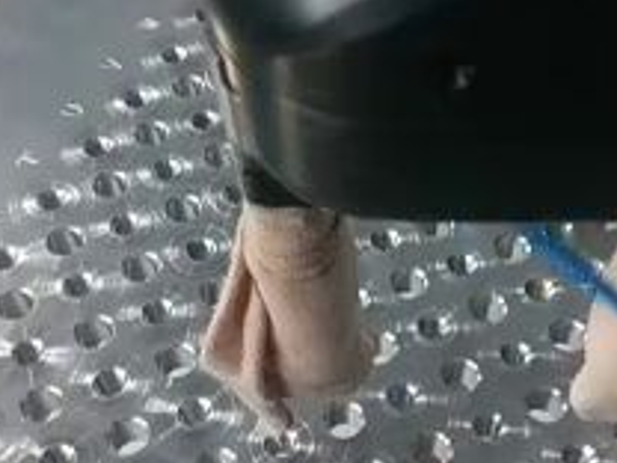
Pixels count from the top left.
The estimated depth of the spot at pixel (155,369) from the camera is 200 mm.
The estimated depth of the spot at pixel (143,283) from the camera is 215 mm.
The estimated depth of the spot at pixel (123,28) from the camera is 276 mm.
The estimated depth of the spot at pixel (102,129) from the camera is 249 mm.
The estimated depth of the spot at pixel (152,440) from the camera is 188 mm.
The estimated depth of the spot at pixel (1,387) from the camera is 198 mm.
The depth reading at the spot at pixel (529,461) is 181 mm.
